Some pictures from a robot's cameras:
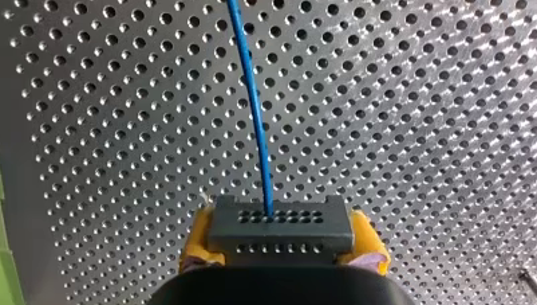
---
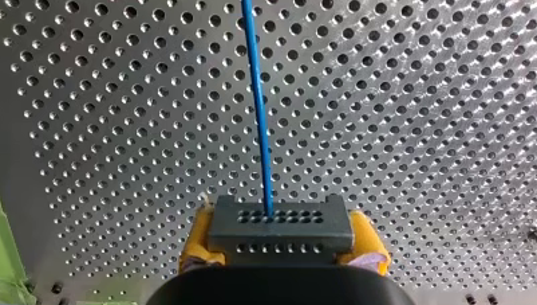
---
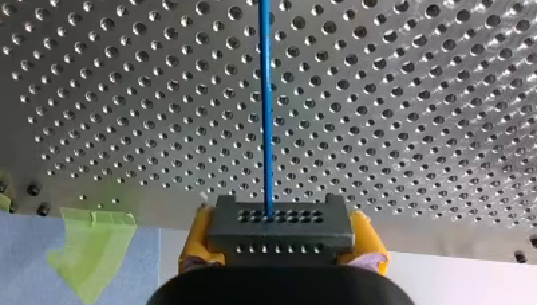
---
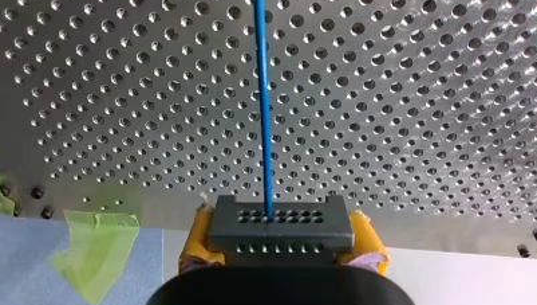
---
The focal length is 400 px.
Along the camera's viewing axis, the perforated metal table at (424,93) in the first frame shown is 336 mm out.
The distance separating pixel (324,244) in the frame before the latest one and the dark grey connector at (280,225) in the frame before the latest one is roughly 14 mm.
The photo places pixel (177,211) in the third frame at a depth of 401 mm.
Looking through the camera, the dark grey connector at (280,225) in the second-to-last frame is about 118 mm away.
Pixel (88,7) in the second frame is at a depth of 294 mm.
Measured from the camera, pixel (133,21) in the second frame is 300 mm away.
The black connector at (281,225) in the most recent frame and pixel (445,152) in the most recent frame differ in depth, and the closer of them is the black connector at (281,225) in the most recent frame.
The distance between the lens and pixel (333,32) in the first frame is 309 mm.
